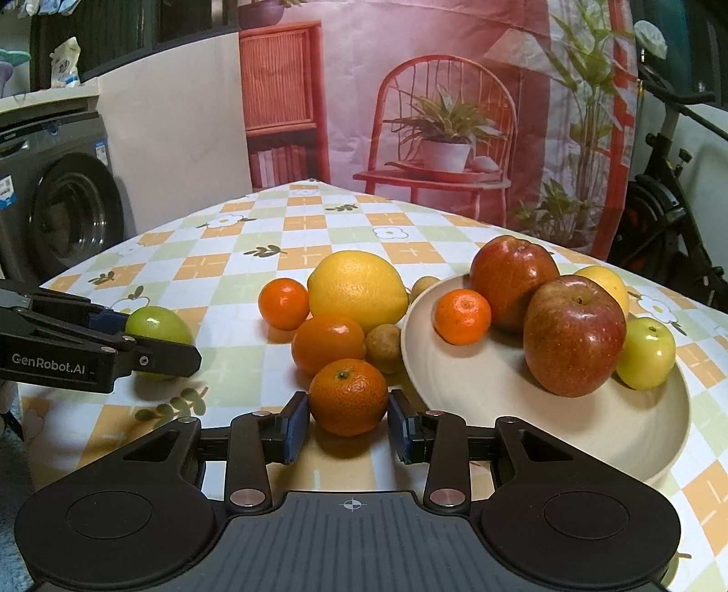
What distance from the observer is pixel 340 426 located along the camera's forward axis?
12.9 centimetres

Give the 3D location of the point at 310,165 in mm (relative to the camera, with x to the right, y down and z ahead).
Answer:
(-99, -391, 809)

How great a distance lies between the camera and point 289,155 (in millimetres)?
789

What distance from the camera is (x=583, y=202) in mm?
871

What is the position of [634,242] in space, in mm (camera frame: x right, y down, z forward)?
(1045, -275, 889)

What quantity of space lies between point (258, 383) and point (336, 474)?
0.076 m

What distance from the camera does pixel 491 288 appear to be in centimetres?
20.1

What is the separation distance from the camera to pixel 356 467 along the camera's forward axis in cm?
14.6

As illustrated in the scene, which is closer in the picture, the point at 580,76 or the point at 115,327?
the point at 115,327

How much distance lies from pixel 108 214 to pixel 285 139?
736mm

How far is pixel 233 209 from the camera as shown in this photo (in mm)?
494

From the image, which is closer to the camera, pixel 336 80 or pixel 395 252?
pixel 395 252

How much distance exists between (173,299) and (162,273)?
6.9cm

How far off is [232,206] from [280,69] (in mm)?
453

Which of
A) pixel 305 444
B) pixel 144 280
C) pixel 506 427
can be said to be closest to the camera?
pixel 506 427

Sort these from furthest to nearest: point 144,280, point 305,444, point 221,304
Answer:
1. point 144,280
2. point 221,304
3. point 305,444

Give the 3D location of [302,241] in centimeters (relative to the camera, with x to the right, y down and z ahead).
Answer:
(-5.1, -8.5, 36.9)

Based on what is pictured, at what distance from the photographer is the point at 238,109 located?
947 millimetres

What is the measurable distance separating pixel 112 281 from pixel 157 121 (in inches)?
39.35

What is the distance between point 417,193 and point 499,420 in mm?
879

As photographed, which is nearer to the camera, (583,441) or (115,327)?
(583,441)

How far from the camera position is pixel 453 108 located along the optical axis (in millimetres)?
731

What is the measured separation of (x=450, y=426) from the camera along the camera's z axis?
8.8 cm
